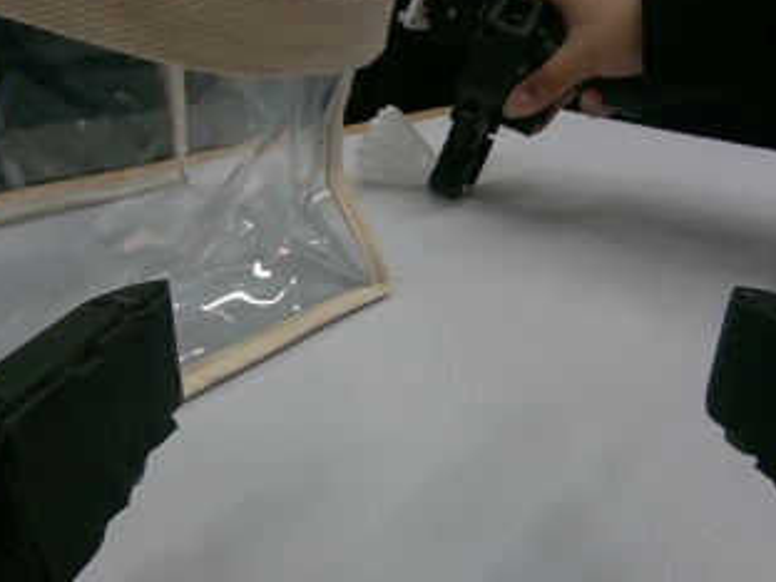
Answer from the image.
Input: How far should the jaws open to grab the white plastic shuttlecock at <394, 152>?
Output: Something like 52 millimetres.
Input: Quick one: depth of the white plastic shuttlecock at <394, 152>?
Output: Its depth is about 420 millimetres.
